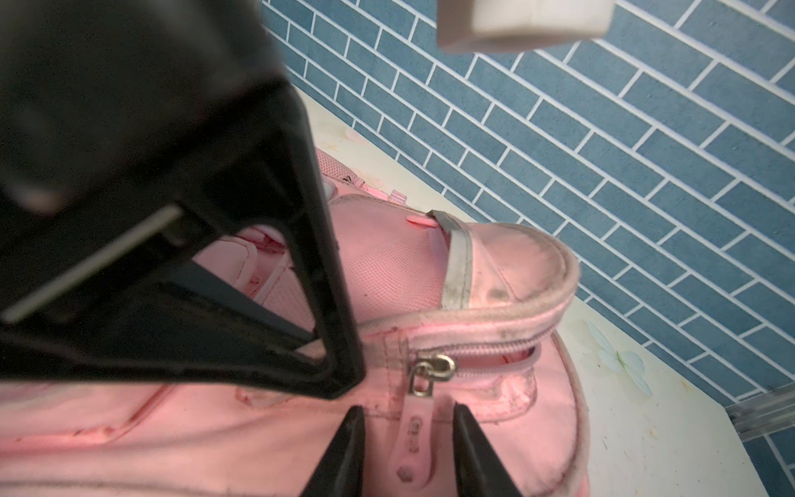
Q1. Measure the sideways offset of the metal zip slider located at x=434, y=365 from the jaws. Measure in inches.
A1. Right by 0.4 in.

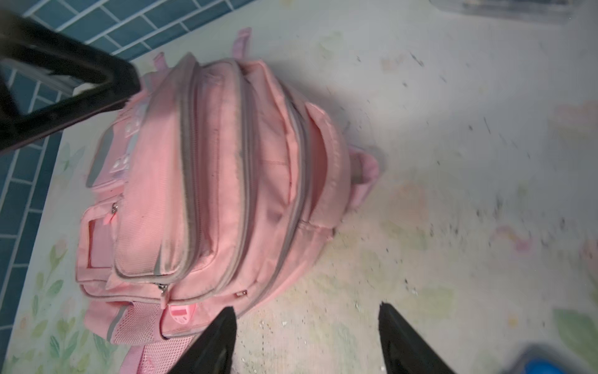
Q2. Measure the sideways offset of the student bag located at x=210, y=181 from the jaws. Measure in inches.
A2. Left by 3.5 in.

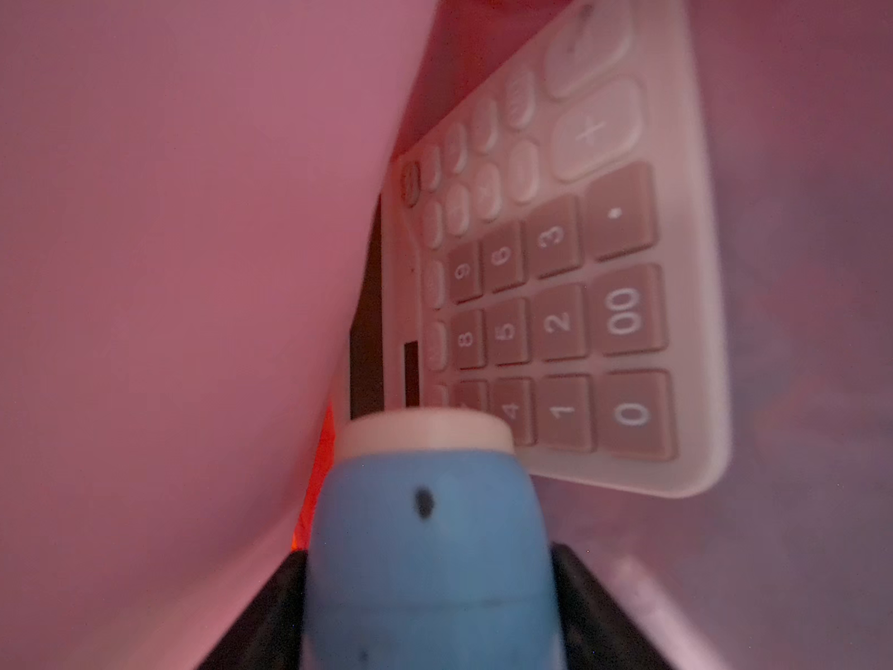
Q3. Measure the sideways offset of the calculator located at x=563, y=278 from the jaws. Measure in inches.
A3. Right by 1.5 in.

